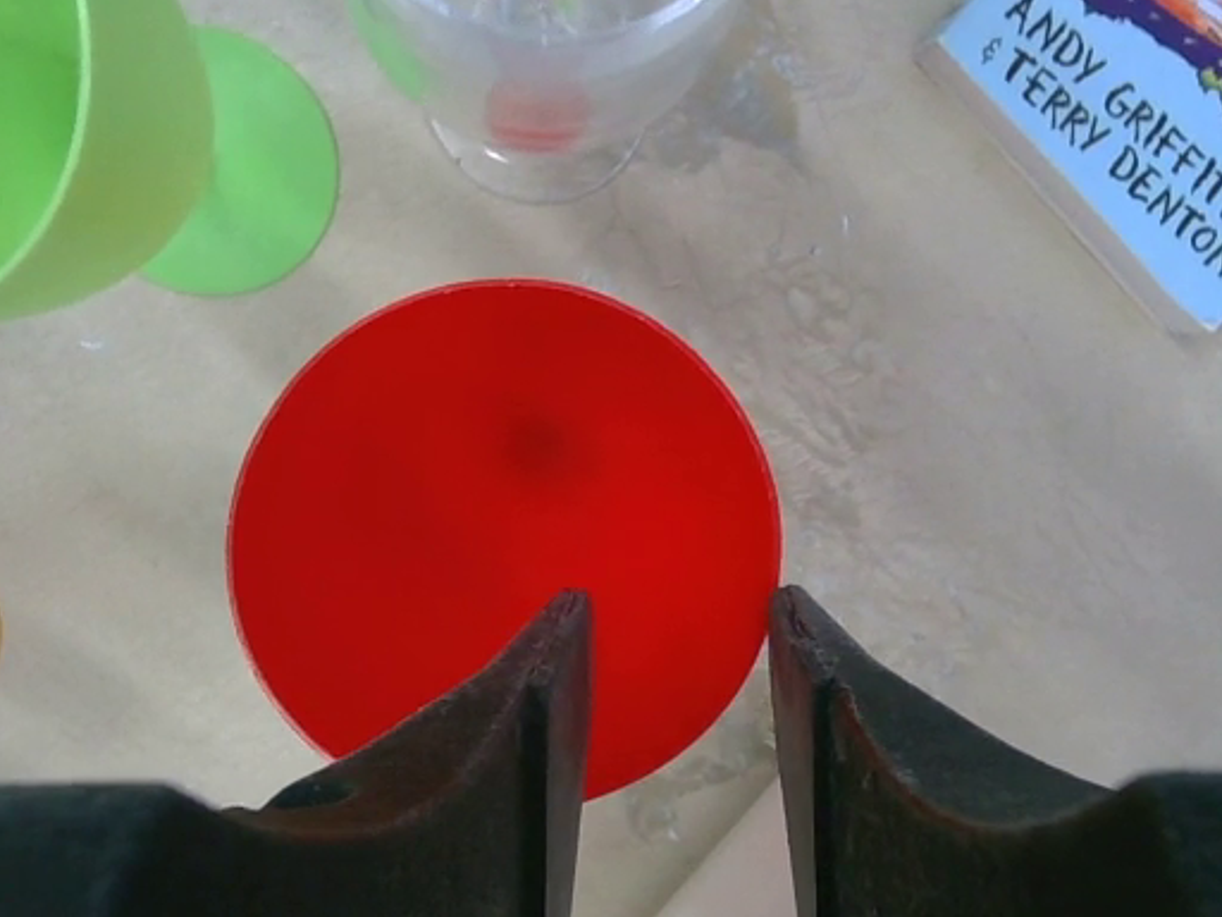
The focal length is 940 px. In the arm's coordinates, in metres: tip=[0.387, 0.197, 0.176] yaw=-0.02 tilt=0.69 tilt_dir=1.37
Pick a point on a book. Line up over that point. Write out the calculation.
Book: at (1192, 75)
Spot straight below the gripper: (657, 561)
Gap right in the image: about 0.182 m
Gap up in the image: about 0.113 m
Image right, in the arm's axes = (cos(yaw), sin(yaw)) = (cos(-0.02), sin(-0.02)) = (1.000, -0.020)
Image up, in the arm's axes = (-sin(yaw), cos(yaw)) = (0.020, 1.000)
Move = gap right * image right + gap up * image up = 0.182 * (1.000, -0.020) + 0.113 * (0.020, 1.000) = (0.184, 0.109) m
Goal = tip + move = (0.387, 0.197) + (0.184, 0.109) = (0.571, 0.306) m
Length of the move = sqrt(0.184^2 + 0.109^2) = 0.214 m
Lined up before the move (within 0.02 m)? 0.214 >= 0.02, so no
